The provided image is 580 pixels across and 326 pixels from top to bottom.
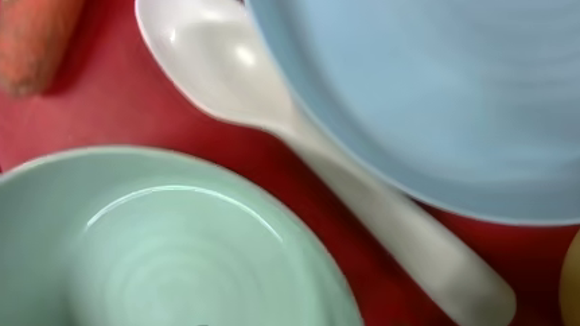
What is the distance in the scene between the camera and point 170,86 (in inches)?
5.79

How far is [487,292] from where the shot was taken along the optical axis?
0.470 ft

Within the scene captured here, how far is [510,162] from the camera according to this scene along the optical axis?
0.467ft

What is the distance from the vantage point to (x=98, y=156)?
0.116m

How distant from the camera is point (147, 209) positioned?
138mm

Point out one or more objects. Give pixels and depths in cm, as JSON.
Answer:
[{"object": "mint bowl", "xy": [32, 287], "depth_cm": 13.1}, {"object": "spoon", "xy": [316, 160], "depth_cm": 13.7}]

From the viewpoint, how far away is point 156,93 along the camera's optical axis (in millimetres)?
147

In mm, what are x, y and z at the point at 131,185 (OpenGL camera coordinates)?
(-48, -7, -133)

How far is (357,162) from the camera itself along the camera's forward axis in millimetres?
126

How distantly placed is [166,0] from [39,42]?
0.038 metres

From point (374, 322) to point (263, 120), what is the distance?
8.3 centimetres

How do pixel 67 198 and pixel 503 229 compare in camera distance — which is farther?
pixel 503 229

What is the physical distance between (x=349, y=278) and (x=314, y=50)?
78 millimetres

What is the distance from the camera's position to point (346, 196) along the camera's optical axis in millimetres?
140

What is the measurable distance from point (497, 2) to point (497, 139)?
43 mm

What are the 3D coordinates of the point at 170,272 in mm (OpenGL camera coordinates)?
(-40, -37, -144)
